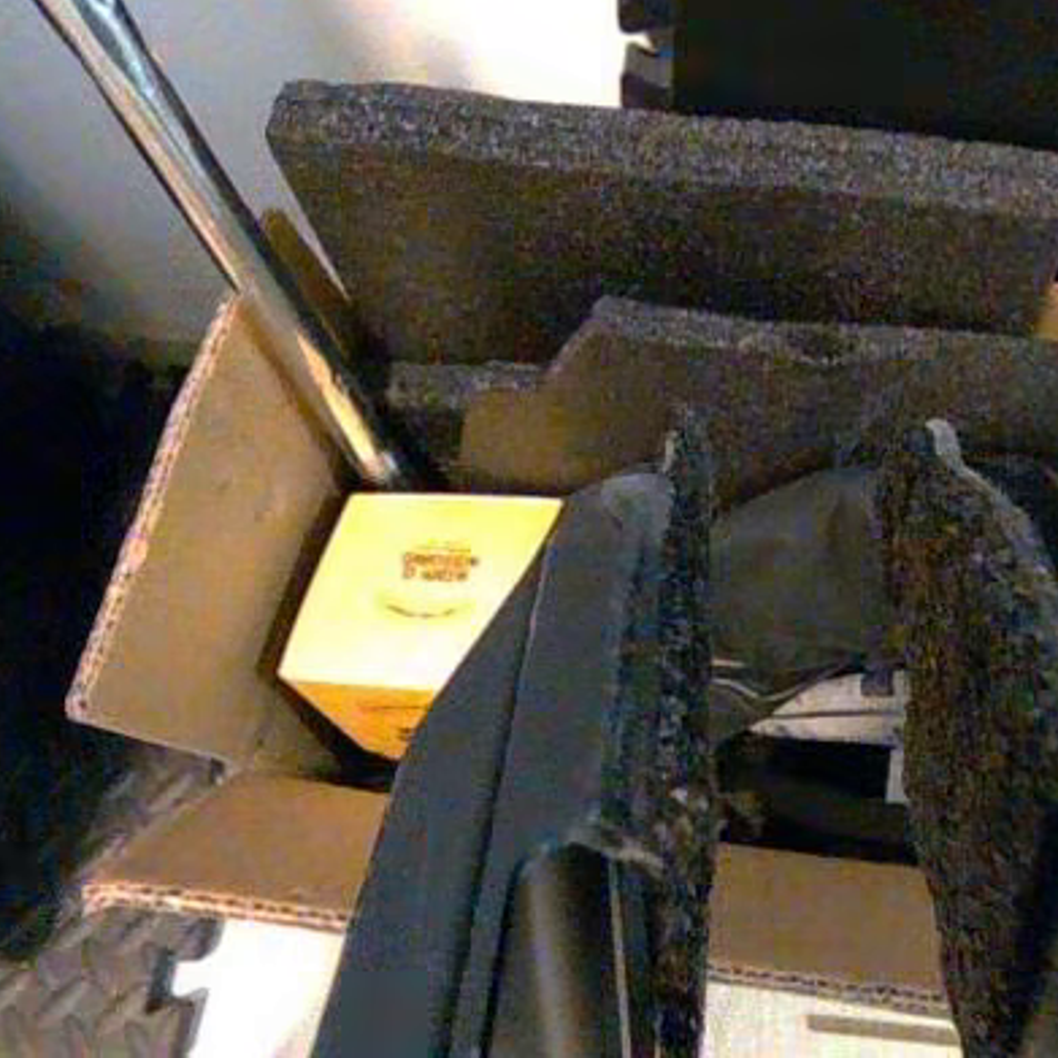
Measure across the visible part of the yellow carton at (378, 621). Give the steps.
Real size ~ 8.8 cm
Opposite edges: (320, 707), (465, 495)
Size in pixels = sqrt((465 - 320)**2 + (707 - 495)**2) = 257 px
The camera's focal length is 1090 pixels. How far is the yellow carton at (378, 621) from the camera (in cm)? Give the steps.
Depth = focal length * real size / size in pixels = 1090 * 8.8 / 257 = 37.3 cm
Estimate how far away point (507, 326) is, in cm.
37.4
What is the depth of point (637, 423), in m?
0.348
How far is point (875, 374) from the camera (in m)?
0.324
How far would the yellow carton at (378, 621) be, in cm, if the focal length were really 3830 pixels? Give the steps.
Depth = focal length * real size / size in pixels = 3830 * 8.8 / 257 = 131.1 cm
